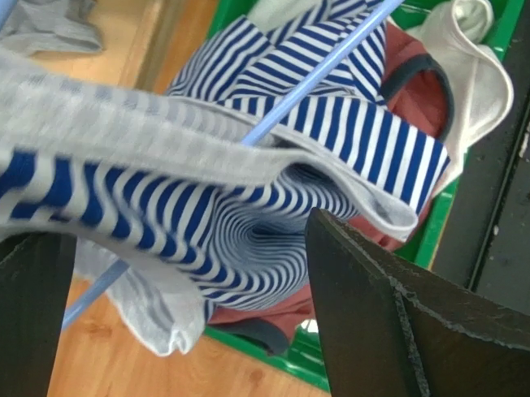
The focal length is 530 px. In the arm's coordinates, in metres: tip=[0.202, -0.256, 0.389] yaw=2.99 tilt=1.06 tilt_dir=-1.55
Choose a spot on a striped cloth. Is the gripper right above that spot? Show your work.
Striped cloth: at (7, 150)
Where the gripper would land: (190, 221)
Offset right in the picture ≈ -0.018 m
Offset up in the picture ≈ 0.011 m
Picture right, in the arm's axes = (cos(yaw), sin(yaw)) = (cos(2.99), sin(2.99)) = (-0.989, 0.151)
Picture up, in the arm's axes = (-sin(yaw), cos(yaw)) = (-0.151, -0.989)
Move = offset right × picture right + offset up × picture up = -0.018 × (-0.989, 0.151) + 0.011 × (-0.151, -0.989) = (0.016, -0.014) m
Goal = tip + move = (0.202, -0.256) + (0.016, -0.014) = (0.218, -0.270) m
Distance to move = √(0.016² + (-0.014)²) = 0.021 m
Lined up (within 0.02 m)? 0.021 ≥ 0.02, so no
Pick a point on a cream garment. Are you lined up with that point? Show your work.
Cream garment: at (451, 32)
Where the gripper would land: (190, 221)
Offset right in the picture ≈ 0.125 m
Offset up in the picture ≈ 0.158 m
Picture right, in the arm's axes = (cos(yaw), sin(yaw)) = (cos(2.99), sin(2.99)) = (-0.989, 0.151)
Picture up, in the arm's axes = (-sin(yaw), cos(yaw)) = (-0.151, -0.989)
Move = offset right × picture right + offset up × picture up = 0.125 × (-0.989, 0.151) + 0.158 × (-0.151, -0.989) = (-0.147, -0.137) m
Goal = tip + move = (0.202, -0.256) + (-0.147, -0.137) = (0.055, -0.393) m
Distance to move = √((-0.147)² + (-0.137)²) = 0.201 m
Lined up (within 0.02 m)? 0.201 ≥ 0.02, so no
